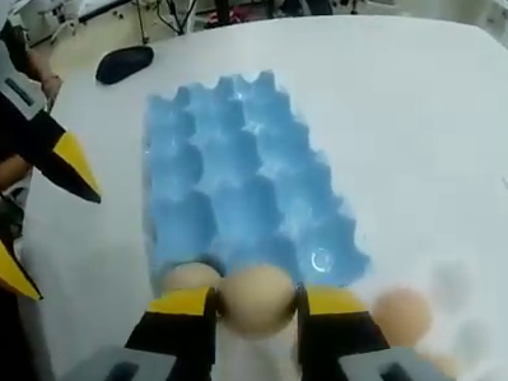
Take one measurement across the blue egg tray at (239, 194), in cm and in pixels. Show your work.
Actual size ~ 15.4 cm
Edge pixels: (144, 183), (330, 178)
Size in pixels = sqrt((330 - 144)**2 + (183 - 178)**2) = 186 px
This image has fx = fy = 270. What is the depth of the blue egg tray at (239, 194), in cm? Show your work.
Distance = focal length * actual size / size in pixels = 270 * 15.4 / 186 = 22.4 cm
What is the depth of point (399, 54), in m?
0.40
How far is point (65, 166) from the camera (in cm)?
13.3
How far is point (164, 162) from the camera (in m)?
0.23
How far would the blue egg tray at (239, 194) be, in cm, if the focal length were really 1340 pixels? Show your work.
Distance = focal length * actual size / size in pixels = 1340 * 15.4 / 186 = 110.9 cm
